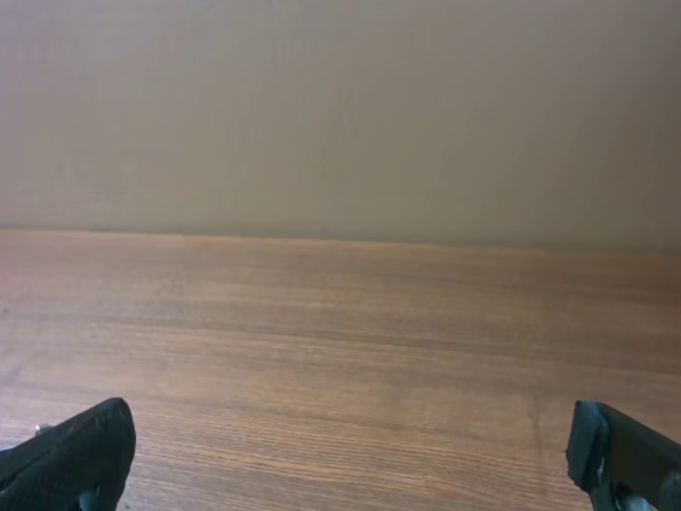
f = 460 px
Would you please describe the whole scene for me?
A brown surface with a wood grain stretches across the lower part of the view, with a plain, pale wall behind it. Two dark gripper fingers reach in from the bottom left and bottom right corners. The middle of the surface is empty.

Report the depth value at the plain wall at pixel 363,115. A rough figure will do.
Around 58 cm

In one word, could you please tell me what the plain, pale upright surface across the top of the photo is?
Wall

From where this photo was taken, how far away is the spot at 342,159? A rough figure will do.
Around 61 cm

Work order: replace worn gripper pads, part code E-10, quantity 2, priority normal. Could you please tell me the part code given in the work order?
E-10

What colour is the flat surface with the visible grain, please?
The flat surface is brown.

